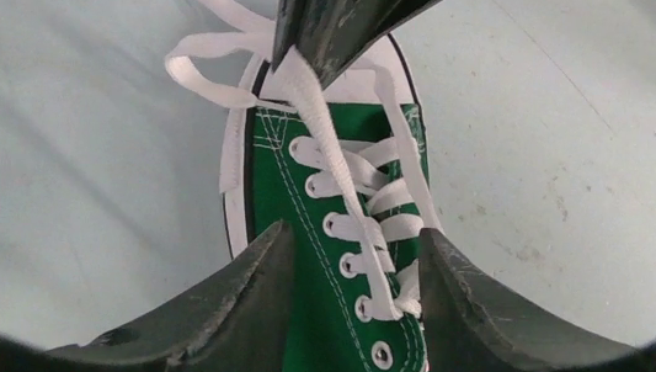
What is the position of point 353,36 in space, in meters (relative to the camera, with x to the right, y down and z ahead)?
(0.007, -0.041, 0.144)

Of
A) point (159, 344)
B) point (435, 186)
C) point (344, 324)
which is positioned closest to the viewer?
point (159, 344)

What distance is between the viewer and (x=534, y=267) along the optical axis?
0.285m

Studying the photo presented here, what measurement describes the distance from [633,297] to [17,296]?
1.030 feet

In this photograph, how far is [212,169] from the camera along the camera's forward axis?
0.241 m

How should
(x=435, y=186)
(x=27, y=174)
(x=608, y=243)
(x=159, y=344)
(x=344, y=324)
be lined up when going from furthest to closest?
1. (x=608, y=243)
2. (x=435, y=186)
3. (x=27, y=174)
4. (x=344, y=324)
5. (x=159, y=344)

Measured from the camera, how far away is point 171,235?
0.229 m

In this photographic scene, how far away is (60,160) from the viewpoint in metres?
0.222

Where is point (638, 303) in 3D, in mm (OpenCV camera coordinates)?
(185, 70, 304)

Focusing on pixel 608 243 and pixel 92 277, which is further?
pixel 608 243

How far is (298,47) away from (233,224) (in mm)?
102

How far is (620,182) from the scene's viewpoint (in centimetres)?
32.2

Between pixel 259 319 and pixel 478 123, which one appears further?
pixel 478 123

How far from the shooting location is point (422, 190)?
207 mm

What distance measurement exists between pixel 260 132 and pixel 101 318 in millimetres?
96

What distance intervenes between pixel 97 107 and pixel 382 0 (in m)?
0.146

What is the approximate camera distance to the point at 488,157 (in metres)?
0.293

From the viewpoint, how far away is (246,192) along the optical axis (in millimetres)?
216

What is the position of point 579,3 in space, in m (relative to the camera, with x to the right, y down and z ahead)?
(0.172, -0.126, 0.349)

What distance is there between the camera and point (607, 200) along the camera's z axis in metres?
0.315

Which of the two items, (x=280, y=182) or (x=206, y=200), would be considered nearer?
(x=280, y=182)

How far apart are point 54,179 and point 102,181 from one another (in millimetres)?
18

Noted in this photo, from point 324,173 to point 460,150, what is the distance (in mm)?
113
